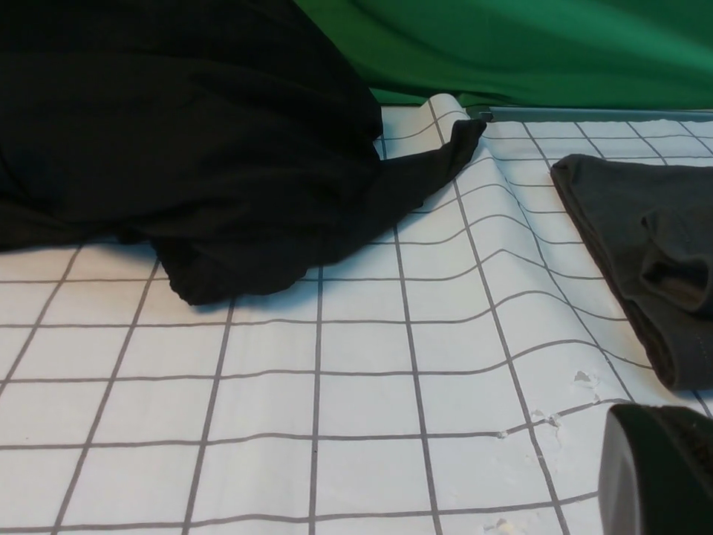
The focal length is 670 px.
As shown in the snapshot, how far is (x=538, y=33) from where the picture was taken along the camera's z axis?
561mm

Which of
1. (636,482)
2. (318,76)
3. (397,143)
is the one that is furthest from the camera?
(397,143)

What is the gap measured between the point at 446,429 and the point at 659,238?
0.547 feet

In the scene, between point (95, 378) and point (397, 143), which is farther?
point (397, 143)

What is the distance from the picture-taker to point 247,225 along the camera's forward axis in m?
0.34

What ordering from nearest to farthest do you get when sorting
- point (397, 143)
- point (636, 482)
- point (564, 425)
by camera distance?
point (636, 482) < point (564, 425) < point (397, 143)

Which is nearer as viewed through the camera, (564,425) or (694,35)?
(564,425)

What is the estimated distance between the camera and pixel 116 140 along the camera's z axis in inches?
14.34

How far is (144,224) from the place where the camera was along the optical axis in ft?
1.19

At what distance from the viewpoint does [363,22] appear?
22.55 inches

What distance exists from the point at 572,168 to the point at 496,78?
158 mm

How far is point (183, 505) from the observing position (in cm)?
26.4

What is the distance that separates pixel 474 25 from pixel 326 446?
1.339 feet

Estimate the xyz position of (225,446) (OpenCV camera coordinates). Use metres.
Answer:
(-0.055, 0.076, 0.288)

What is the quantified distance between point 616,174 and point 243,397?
0.31 m

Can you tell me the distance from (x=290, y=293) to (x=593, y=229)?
0.634 ft

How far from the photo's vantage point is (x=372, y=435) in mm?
292

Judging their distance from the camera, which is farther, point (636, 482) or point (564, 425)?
point (564, 425)

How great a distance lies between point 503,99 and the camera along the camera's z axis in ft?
1.95

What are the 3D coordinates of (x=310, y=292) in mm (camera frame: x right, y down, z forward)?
(-26, 14, 380)

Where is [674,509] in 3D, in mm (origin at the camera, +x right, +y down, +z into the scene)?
(40, 30, 82)

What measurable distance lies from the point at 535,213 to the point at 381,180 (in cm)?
10.7

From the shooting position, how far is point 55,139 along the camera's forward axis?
1.200 feet
